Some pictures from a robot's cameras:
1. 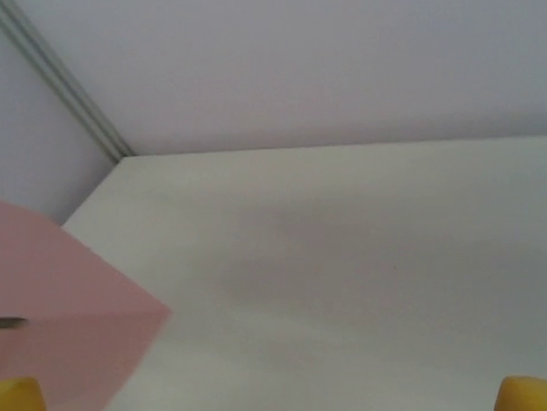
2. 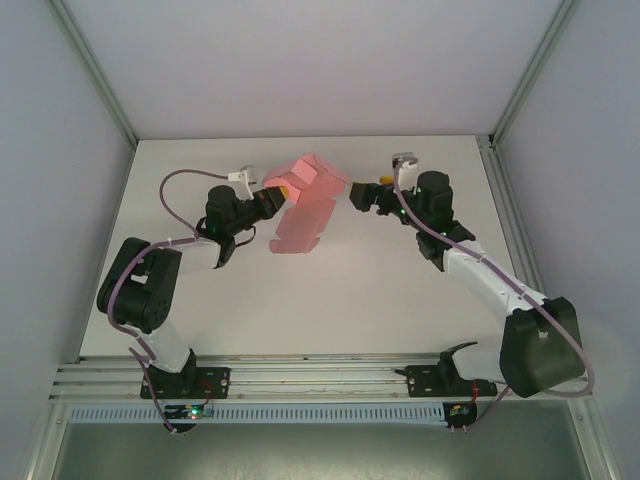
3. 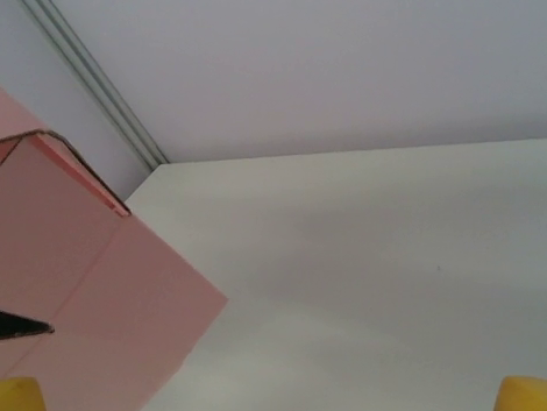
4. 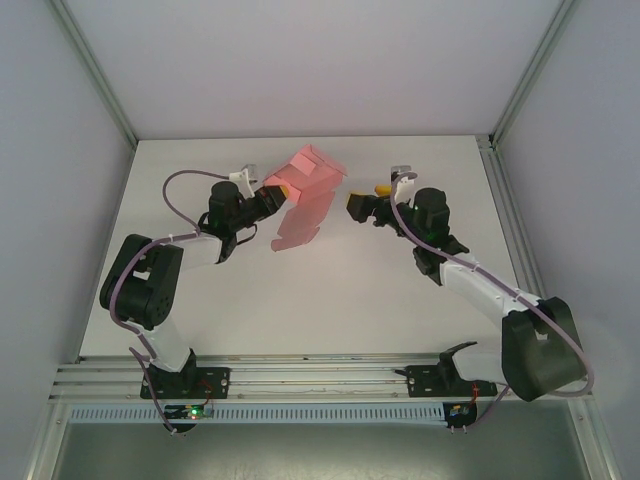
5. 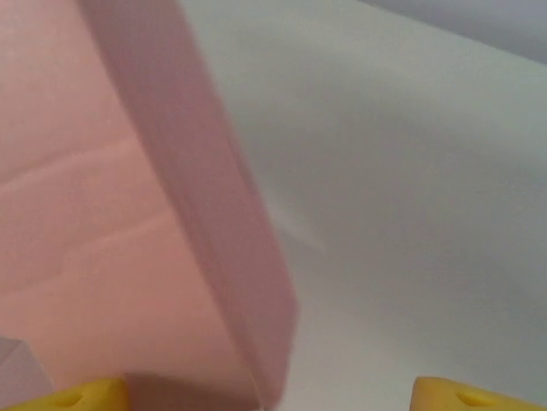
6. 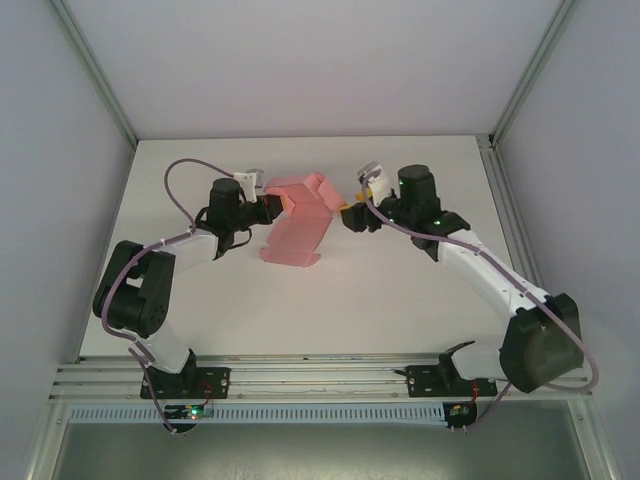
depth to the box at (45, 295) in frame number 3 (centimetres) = 16
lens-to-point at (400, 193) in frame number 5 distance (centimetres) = 38
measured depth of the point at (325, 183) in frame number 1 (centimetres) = 52
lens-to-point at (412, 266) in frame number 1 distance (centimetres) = 39
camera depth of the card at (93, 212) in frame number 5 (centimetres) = 9
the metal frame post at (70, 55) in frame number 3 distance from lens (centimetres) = 76
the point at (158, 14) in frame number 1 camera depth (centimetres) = 58
